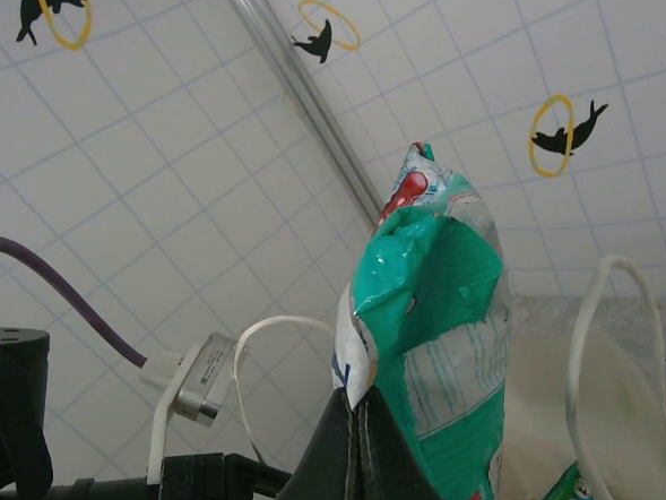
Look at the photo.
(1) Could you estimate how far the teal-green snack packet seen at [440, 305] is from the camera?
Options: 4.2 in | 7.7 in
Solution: 4.2 in
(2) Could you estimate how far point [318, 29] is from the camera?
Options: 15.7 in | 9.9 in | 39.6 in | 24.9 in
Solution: 24.9 in
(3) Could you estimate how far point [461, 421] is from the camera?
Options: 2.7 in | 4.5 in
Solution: 4.5 in
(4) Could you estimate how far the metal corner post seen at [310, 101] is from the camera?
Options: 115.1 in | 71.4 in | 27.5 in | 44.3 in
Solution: 27.5 in
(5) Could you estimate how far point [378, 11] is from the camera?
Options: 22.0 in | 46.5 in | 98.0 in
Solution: 22.0 in
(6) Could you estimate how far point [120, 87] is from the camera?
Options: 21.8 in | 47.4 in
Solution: 21.8 in
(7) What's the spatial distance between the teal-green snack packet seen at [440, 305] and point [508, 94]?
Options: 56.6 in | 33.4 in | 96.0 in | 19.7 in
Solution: 19.7 in
